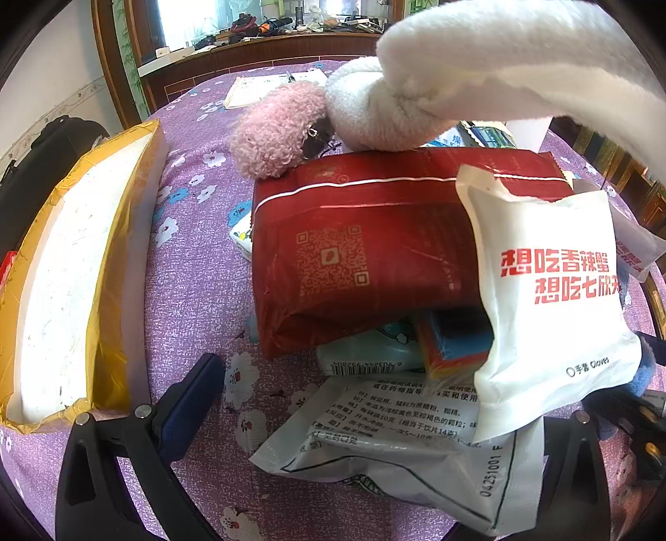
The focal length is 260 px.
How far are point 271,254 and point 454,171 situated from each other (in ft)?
0.243

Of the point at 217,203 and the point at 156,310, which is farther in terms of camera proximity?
the point at 217,203

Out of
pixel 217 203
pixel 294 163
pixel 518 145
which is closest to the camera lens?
pixel 294 163

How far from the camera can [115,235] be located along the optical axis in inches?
3.86

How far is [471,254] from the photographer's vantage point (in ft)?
0.228

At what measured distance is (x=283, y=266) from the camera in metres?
0.076

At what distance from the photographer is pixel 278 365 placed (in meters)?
0.110

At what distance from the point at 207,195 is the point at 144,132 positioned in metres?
0.156

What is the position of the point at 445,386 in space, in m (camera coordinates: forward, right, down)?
(0.082, 0.042, 0.039)

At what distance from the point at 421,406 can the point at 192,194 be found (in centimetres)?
21.4

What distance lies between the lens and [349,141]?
8.8 cm

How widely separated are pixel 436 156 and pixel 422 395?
92mm

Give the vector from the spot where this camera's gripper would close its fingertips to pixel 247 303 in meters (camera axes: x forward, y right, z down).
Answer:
(-0.003, -0.043, -0.023)

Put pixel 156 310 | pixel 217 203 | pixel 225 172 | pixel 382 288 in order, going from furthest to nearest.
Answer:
pixel 225 172 → pixel 217 203 → pixel 156 310 → pixel 382 288

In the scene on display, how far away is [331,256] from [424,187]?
42 mm

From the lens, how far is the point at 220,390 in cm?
10.1

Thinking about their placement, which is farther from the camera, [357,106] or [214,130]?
[214,130]

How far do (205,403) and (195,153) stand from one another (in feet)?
0.683

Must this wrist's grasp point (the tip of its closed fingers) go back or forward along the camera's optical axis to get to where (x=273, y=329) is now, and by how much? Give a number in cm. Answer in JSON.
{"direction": "back", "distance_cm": 5.6}

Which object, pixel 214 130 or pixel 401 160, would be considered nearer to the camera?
pixel 401 160

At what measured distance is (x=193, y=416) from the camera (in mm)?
76

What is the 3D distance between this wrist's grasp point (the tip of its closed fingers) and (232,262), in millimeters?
74

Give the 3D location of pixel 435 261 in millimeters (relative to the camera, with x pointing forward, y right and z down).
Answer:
(70, 30, -5)

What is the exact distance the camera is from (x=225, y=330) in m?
0.120

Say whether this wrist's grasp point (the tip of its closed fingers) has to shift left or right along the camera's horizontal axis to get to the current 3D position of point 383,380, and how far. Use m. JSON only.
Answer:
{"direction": "right", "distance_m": 0.021}

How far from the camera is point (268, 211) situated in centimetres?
8.8

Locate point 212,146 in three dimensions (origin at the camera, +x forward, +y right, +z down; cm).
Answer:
(19.3, -11.0, -12.3)
